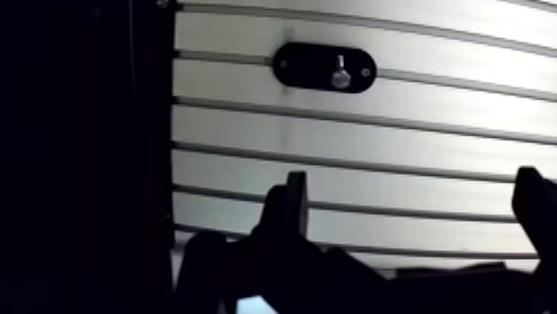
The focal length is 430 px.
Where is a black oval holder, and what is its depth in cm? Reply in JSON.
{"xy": [300, 66], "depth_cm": 42.2}
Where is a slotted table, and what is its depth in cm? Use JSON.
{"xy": [425, 210], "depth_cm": 47.3}
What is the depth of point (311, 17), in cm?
42.7
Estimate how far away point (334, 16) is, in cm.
42.7
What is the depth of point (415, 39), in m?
0.43
